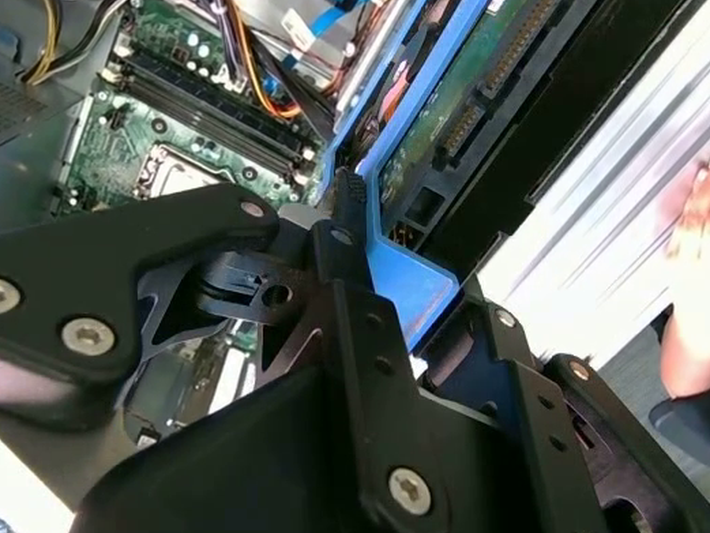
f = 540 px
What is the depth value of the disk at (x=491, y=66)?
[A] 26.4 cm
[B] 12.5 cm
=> B
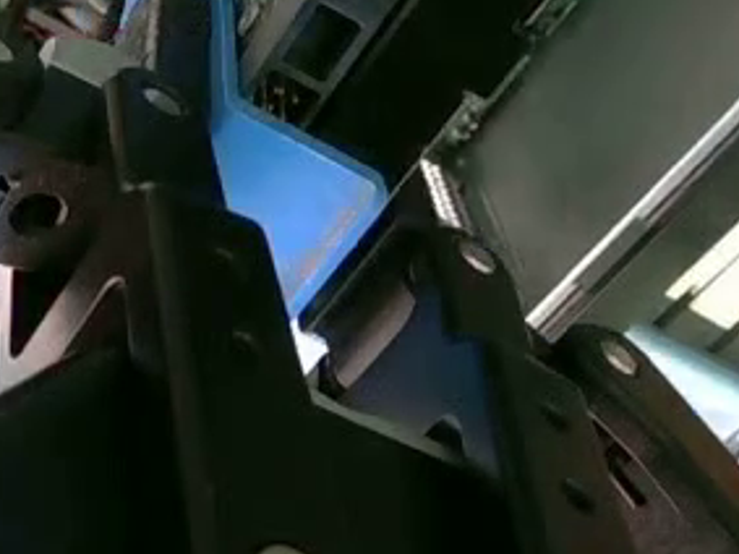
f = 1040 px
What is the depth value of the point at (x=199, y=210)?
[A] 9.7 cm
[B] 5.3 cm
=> A
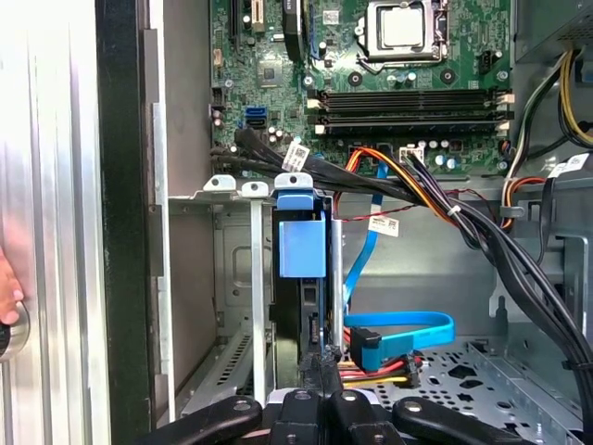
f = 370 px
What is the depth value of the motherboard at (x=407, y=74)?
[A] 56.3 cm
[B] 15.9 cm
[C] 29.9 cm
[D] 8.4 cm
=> C
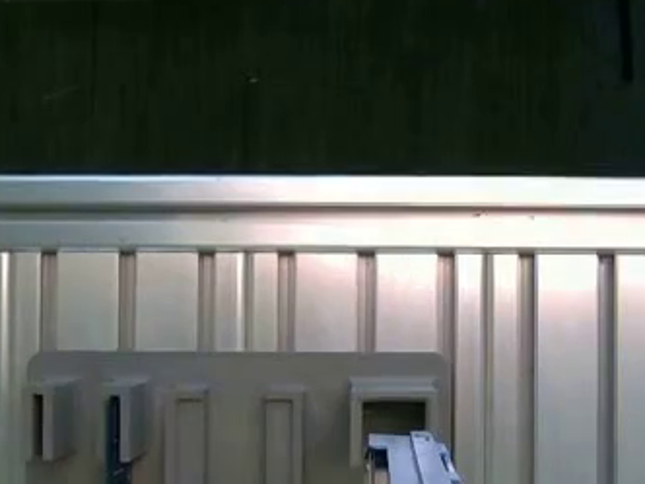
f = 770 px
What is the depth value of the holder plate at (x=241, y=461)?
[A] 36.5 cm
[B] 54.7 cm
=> A
